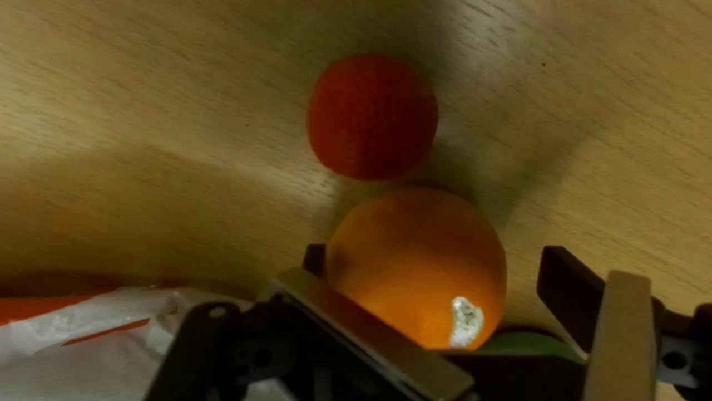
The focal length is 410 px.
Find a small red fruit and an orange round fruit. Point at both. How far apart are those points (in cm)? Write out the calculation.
Small red fruit: at (372, 116), depth ≈ 12.4 cm
Orange round fruit: at (418, 262), depth ≈ 14.2 cm
Difference in the image plane ≈ 5.0 cm
Depth difference = 14.2 - 12.4 = 1.8 cm
Distance = √(difference in the image plane² + depth difference²) = √(5.0² + 1.8²) = 5.3 cm
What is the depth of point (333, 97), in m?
0.126
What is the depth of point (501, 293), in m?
0.156
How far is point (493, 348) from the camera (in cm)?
22.3
